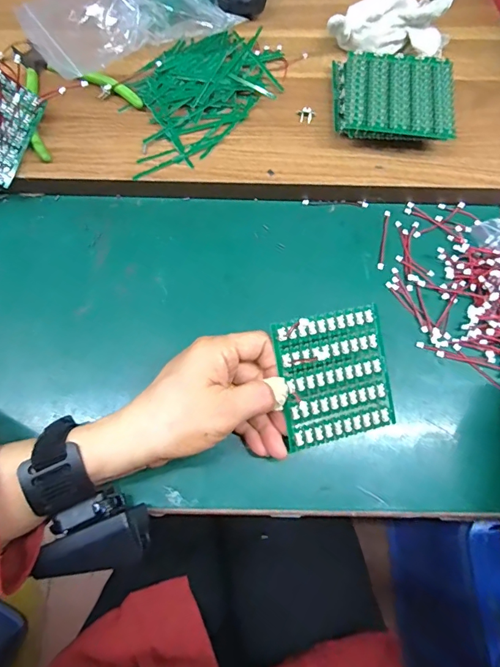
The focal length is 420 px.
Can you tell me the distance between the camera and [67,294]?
0.336 m

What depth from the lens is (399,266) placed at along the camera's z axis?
362 millimetres

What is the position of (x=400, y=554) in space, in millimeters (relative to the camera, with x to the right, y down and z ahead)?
(303, 445, 946)

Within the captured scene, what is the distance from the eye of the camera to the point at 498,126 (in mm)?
381

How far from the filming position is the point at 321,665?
37.1cm

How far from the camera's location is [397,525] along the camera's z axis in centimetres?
96.7

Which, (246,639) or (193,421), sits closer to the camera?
(193,421)

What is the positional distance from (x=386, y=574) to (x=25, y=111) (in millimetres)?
1055

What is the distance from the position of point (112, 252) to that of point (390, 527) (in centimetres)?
89.2

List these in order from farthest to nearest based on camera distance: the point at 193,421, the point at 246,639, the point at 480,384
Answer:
the point at 246,639 → the point at 480,384 → the point at 193,421

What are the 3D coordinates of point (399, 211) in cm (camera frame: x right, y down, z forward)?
(13.3, -11.1, 37.5)

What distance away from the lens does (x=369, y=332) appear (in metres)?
0.309

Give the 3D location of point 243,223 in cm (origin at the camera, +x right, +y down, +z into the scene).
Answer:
(-0.6, -9.8, 36.0)

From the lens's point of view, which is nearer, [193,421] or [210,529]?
[193,421]

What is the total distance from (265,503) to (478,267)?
253 millimetres

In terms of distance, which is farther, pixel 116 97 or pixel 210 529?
pixel 210 529

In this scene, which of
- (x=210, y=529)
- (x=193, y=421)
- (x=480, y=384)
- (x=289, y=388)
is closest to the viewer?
(x=193, y=421)

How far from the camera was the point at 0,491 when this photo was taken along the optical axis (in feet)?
0.779

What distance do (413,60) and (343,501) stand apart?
0.362m

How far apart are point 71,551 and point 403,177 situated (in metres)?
0.369

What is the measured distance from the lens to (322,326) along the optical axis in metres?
0.297

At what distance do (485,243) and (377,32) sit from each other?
21.7 centimetres

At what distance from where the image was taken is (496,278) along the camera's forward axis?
349 millimetres
